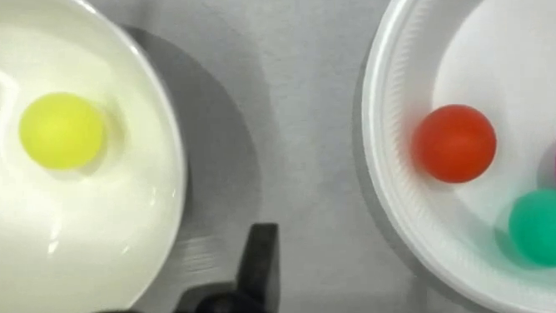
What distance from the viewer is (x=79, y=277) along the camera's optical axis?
0.335 metres

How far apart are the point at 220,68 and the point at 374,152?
0.317 ft

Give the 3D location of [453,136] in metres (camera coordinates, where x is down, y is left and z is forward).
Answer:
(-0.010, -0.085, 0.292)

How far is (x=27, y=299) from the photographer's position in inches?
12.98

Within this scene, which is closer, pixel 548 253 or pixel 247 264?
pixel 247 264

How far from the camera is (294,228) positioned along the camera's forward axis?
353mm

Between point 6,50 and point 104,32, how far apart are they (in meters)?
0.083

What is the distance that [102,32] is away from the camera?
287 millimetres

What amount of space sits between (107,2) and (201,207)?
0.124 meters

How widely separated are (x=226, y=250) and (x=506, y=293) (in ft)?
0.522

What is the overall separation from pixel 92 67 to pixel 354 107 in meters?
0.141

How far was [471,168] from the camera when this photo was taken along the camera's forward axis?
0.963 ft

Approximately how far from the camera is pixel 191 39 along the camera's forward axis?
13.26 inches

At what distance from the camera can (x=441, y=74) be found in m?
0.319

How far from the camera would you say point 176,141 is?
268mm

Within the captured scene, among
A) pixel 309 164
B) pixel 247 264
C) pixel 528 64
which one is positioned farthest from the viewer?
pixel 309 164

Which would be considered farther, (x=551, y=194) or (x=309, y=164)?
(x=309, y=164)

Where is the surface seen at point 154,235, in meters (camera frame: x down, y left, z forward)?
(0.040, 0.062, 0.315)

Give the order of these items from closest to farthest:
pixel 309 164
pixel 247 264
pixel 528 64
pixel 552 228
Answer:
pixel 247 264
pixel 552 228
pixel 528 64
pixel 309 164

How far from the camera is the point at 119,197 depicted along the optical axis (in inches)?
13.70

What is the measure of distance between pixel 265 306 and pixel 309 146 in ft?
0.721

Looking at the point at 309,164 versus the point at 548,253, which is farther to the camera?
the point at 309,164

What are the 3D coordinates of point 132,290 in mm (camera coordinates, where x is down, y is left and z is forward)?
(63, 68, 292)
